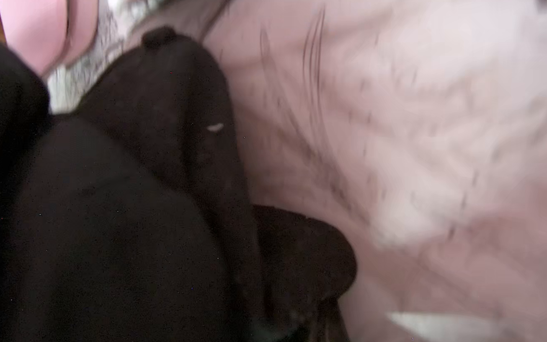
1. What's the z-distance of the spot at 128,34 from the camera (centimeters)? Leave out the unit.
22.4
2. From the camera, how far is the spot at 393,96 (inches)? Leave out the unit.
3.0
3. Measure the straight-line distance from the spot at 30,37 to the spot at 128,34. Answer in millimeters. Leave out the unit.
112
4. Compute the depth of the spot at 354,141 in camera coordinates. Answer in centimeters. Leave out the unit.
8.7
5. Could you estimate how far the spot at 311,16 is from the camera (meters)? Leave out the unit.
0.097
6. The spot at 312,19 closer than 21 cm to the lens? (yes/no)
yes
